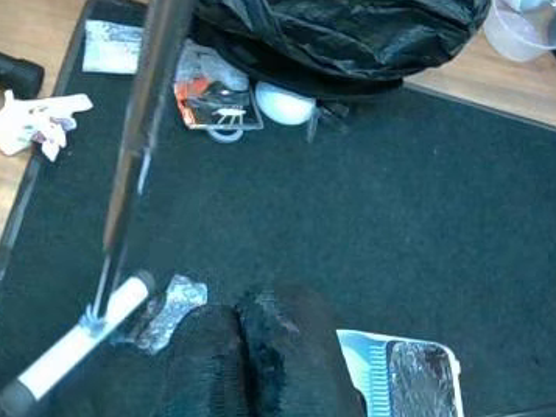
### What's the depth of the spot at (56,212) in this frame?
78.0 cm.

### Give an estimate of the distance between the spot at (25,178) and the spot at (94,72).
19.6 cm.

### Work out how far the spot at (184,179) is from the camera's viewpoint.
86.1 cm.

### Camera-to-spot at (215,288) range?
80.6 cm.

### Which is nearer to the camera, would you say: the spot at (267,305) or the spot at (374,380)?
The spot at (267,305).

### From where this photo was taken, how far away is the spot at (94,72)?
88.8 cm.

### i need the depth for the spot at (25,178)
78.7 cm.

